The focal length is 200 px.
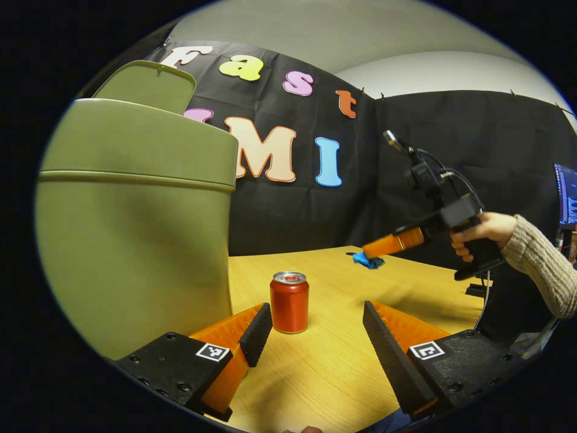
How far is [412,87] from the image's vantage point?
85.6 cm

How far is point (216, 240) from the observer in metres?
0.12

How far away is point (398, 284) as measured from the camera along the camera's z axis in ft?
1.31

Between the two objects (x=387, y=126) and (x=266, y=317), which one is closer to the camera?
(x=266, y=317)

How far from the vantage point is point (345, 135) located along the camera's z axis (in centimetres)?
96.2

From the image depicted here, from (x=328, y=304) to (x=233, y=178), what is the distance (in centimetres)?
30.9

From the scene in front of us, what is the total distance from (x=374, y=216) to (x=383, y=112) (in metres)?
0.81

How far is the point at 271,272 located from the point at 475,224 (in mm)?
494

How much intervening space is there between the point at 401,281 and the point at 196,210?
0.51m

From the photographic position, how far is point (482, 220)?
0.15 meters

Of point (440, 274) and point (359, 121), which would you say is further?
point (359, 121)

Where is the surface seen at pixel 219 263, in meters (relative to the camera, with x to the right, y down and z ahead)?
(-0.047, 0.034, 0.119)

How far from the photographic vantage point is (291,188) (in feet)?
2.63

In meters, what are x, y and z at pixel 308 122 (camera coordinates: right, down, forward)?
(0.080, -0.520, 0.840)

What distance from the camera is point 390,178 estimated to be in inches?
39.82

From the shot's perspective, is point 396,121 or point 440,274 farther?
point 396,121

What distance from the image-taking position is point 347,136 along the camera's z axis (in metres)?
0.97

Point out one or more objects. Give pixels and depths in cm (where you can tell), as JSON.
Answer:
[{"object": "blue crumpled paper", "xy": [367, 262]}, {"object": "monitor", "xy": [576, 193]}, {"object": "olive green bin", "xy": [132, 222]}, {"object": "red pop can", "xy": [289, 302], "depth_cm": 22.0}]
